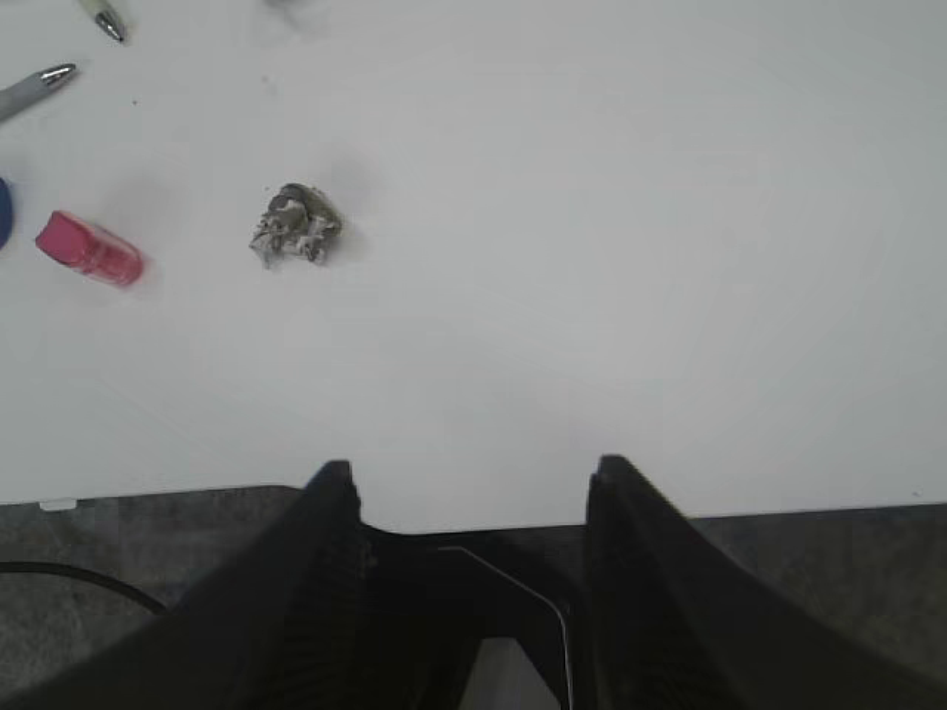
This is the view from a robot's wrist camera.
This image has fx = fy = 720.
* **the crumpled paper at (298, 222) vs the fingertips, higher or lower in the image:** higher
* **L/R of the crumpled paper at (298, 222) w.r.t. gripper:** left
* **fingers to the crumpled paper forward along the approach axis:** 203 mm
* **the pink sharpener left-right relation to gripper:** left
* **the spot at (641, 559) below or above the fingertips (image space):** below
